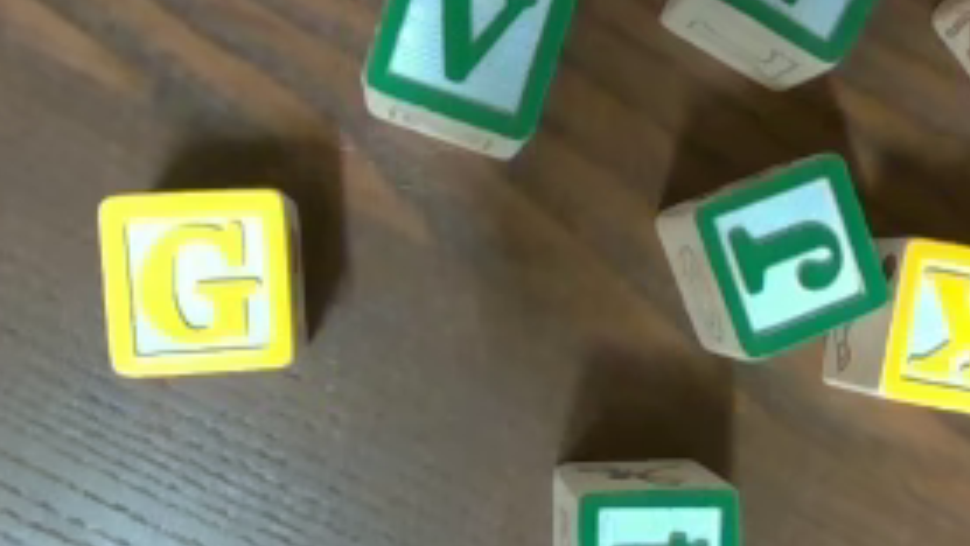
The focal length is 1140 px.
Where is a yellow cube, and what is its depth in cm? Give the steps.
Location: (201, 246)
Edges: (107, 288), (296, 275)
Size in the image = √((296 − 107)² + (288 − 275)²) = 189 px
Real size ≈ 3.1 cm
Depth = focal length × real size ÷ size in the image = 1140 × 3.1 ÷ 189 = 18.7 cm
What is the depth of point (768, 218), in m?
0.20
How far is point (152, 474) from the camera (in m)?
0.22
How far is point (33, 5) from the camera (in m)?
0.21
